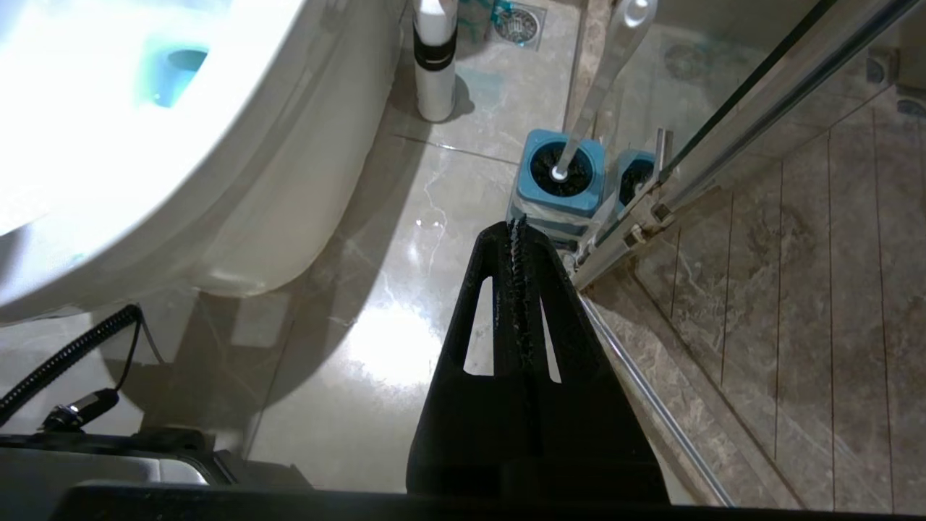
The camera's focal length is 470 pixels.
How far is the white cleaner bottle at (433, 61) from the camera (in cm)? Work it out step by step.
True size: about 5.5 cm
Opposite edges: (415, 61), (454, 61)
Apparent size = 454 - 415 = 39 px
Depth = focal length * true size / apparent size = 470 * 5.5 / 39 = 66.3 cm
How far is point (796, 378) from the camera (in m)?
0.666
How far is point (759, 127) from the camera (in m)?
0.272
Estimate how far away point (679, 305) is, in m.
0.681
